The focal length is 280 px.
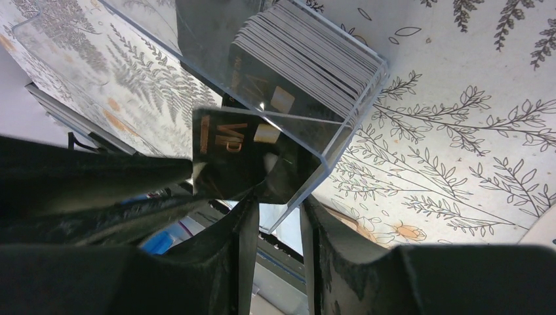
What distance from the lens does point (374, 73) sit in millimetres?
119

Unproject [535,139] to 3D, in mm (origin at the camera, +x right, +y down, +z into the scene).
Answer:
(98, -8, 108)

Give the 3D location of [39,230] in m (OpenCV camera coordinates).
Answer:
(-0.072, 0.021, 0.083)

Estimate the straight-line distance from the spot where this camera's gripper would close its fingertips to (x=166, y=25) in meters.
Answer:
0.135

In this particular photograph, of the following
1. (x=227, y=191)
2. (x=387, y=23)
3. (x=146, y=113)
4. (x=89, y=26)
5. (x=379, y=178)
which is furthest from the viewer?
(x=146, y=113)

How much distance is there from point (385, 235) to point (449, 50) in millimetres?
147

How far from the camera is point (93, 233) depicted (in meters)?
0.093

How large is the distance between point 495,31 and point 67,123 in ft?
2.384

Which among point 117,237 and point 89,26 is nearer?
point 117,237

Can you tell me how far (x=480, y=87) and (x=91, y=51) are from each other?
328mm

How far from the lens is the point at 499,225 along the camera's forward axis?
14.6 centimetres

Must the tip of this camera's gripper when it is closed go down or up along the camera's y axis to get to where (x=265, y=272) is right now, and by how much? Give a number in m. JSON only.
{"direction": "down", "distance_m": 0.183}

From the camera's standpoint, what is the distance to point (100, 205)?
0.117 metres

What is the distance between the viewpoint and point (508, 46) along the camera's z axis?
3.68 inches

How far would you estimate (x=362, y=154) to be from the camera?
16.8 cm

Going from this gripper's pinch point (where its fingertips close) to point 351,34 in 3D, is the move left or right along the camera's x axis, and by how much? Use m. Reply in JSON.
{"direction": "right", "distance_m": 0.031}

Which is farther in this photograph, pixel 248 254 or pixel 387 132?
pixel 387 132

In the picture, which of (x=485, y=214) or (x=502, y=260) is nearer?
(x=502, y=260)

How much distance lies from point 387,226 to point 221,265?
0.170 metres

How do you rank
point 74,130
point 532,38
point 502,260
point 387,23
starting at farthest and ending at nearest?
point 74,130
point 387,23
point 532,38
point 502,260

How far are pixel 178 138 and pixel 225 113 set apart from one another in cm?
22.2

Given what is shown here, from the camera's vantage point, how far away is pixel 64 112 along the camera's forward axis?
551 mm

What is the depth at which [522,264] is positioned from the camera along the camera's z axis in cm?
3.2

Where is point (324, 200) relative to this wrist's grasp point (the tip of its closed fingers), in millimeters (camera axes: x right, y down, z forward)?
(36, 14, 79)

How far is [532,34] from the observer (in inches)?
3.48

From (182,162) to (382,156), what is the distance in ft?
0.349

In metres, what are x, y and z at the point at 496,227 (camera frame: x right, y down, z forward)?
(0.114, 0.035, 0.148)
